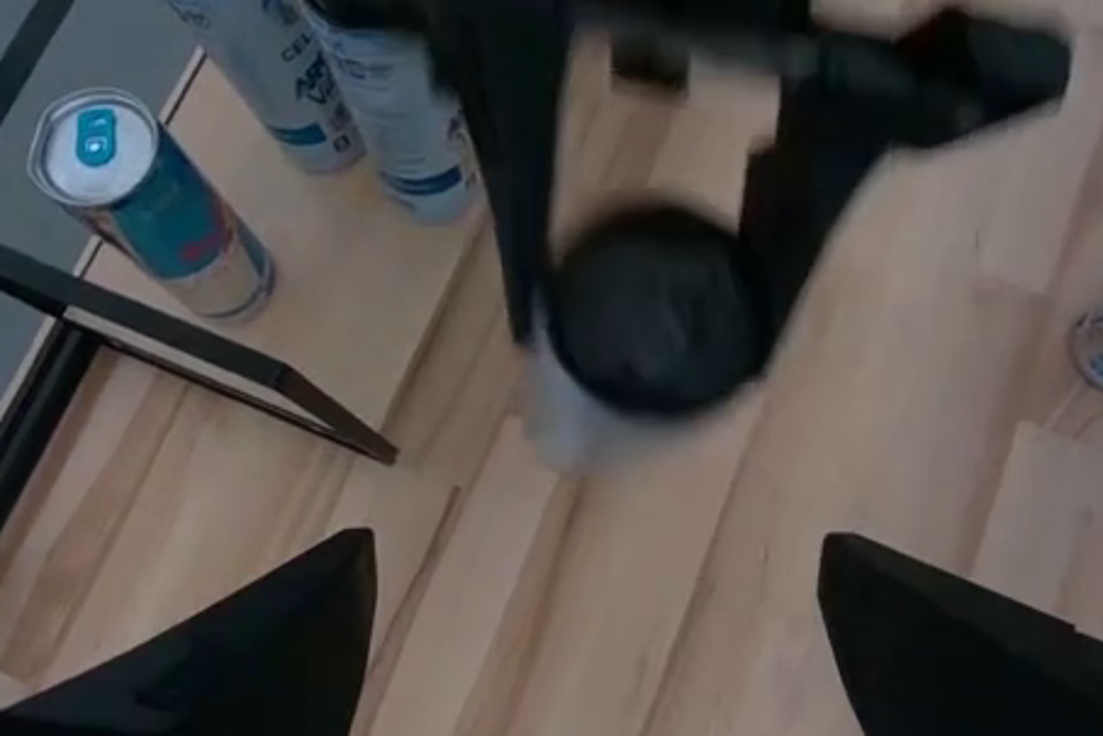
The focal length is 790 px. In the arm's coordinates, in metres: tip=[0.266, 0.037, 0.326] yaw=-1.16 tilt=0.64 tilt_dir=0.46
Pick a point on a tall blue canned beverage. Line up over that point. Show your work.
Tall blue canned beverage: pixel (252, 30)
Spot straight below the gripper: (591, 649)
Offset right in the image ≈ -0.142 m
Offset up in the image ≈ 0.246 m
Image right, in the arm's axes = (cos(yaw), sin(yaw)) = (cos(-1.16), sin(-1.16)) = (0.399, -0.917)
Image up, in the arm's axes = (-sin(yaw), cos(yaw)) = (0.917, 0.399)
Move = offset right × image right + offset up × image up = -0.142 × (0.399, -0.917) + 0.246 × (0.917, 0.399) = (0.169, 0.228) m
Target = tip + move = (0.266, 0.037) + (0.169, 0.228) = (0.435, 0.265) m
Distance to move = √(0.169² + 0.228²) = 0.284 m
Already lined up (within 0.02 m)? 0.284 ≥ 0.02, so no
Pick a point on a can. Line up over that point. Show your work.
Can: pixel (110, 166)
Spot straight below the gripper: (591, 649)
Offset right in the image ≈ -0.188 m
Offset up in the image ≈ 0.177 m
Image right, in the arm's axes = (cos(yaw), sin(yaw)) = (cos(-1.16), sin(-1.16)) = (0.399, -0.917)
Image up, in the arm's axes = (-sin(yaw), cos(yaw)) = (0.917, 0.399)
Move = offset right × image right + offset up × image up = -0.188 × (0.399, -0.917) + 0.177 × (0.917, 0.399) = (0.087, 0.243) m
Target = tip + move = (0.266, 0.037) + (0.087, 0.243) = (0.353, 0.280) m
Distance to move = √(0.087² + 0.243²) = 0.258 m
Already lined up (within 0.02 m)? 0.258 ≥ 0.02, so no
